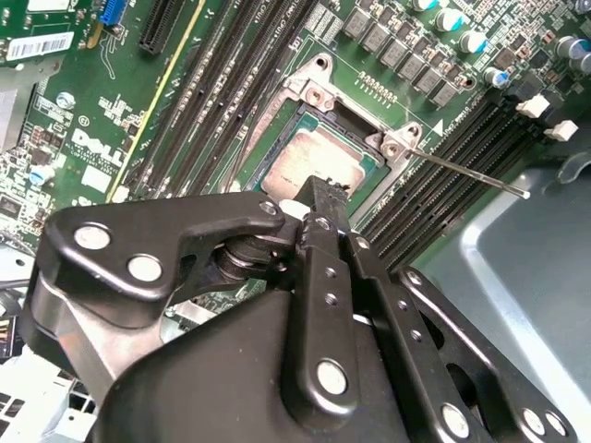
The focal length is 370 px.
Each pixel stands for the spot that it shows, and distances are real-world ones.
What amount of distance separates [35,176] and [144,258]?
15.9cm

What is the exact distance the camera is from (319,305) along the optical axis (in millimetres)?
79

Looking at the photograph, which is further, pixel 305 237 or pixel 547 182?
pixel 547 182

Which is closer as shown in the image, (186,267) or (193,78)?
(186,267)

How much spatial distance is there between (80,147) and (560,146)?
24.2cm

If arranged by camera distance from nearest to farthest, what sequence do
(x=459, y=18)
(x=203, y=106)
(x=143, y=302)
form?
(x=143, y=302) → (x=459, y=18) → (x=203, y=106)

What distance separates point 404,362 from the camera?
76 millimetres

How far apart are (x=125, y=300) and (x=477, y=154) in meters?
0.180

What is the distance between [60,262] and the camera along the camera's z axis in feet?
0.207

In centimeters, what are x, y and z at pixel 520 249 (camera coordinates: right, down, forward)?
(11.0, 1.5, 17.7)

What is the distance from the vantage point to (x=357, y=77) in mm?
168

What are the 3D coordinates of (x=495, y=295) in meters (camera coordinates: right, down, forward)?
(0.095, 0.036, 0.172)

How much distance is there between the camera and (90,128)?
7.17 inches

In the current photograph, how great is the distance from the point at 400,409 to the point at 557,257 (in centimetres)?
13.0

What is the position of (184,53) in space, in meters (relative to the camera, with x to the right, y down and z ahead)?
(-0.049, -0.074, 0.160)

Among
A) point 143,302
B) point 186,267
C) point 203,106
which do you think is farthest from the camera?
point 203,106

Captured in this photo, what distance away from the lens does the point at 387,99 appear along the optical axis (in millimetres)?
172

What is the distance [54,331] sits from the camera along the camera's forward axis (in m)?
0.072

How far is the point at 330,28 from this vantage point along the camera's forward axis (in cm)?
15.8

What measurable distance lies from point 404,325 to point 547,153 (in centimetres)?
15.2

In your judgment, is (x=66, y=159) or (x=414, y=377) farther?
(x=66, y=159)

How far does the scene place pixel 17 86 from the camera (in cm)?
12.7

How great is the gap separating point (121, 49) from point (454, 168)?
0.155 metres
